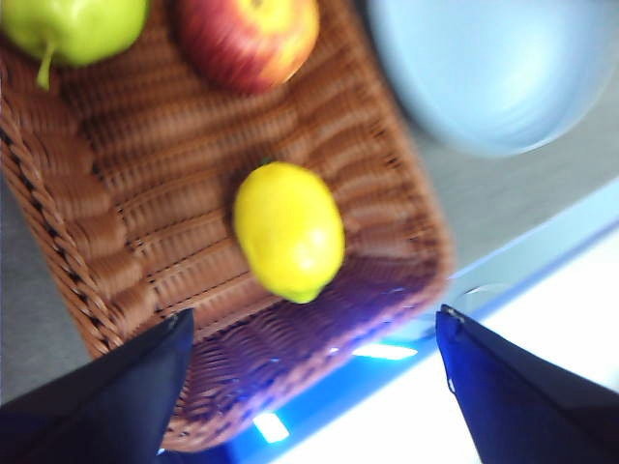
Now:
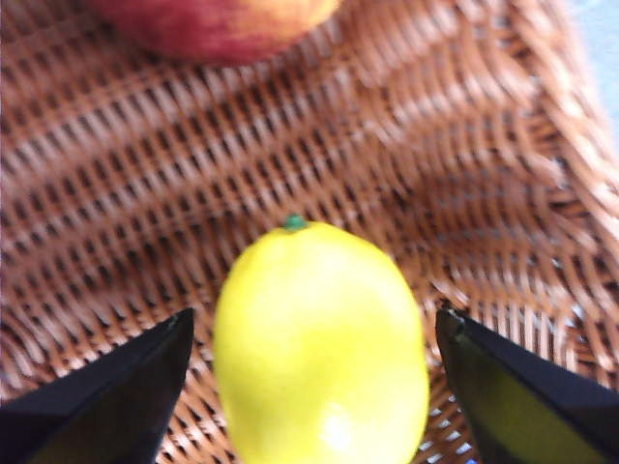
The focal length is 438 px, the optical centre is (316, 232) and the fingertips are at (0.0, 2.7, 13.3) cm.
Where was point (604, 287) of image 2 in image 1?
[411, 199]
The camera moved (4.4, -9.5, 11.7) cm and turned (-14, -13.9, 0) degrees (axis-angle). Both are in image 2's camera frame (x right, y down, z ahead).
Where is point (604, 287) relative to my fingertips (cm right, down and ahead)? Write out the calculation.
In image 1: (411, 199)
Lens distortion: small
Without the rotation = (411, 199) rotated by (14, 13.9, 0) degrees = (540, 78)
Shift in y = 78 - 287 = -209 px
Pixels from centre = 78 - 232 = -154 px
Depth = (focal length × move down - pixels from centre × move ahead) / shift = (438 × (-9.5) - (-154) × 11.7) / (-209) = (-4161 - (-1801.8)) / (-209) = -2359.2 / (-209) = 11.3 cm
Right of the camera = (x - centre x) × depth / focal length = (604 - 316) × 11.3 / 438 = 7.4 cm
Down from the camera = (y - centre y) × depth / focal length = (287 - 232) × 11.3 / 438 = 1.4 cm
Offset = (right, down, depth) - fingertips = (7.4, 1.4, 11.3) - (0.0, 2.7, 13.3) = (7.4, -1.3, -2.0) cm
Between the fingers? no
